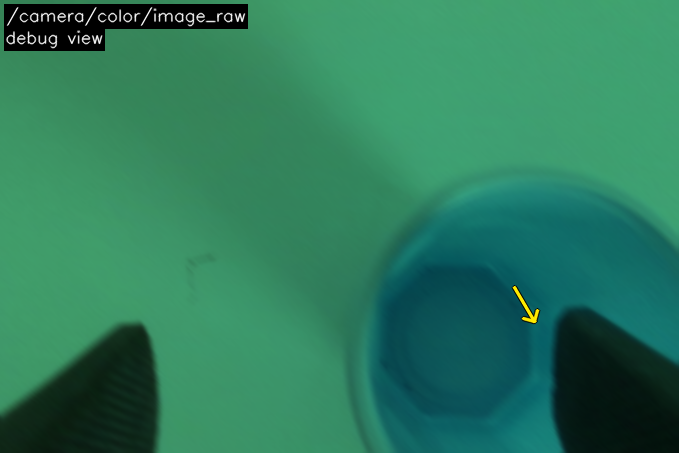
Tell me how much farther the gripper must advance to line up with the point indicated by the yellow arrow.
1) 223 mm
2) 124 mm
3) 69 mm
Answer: 3
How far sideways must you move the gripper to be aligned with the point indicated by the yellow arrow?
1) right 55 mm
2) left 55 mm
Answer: 1
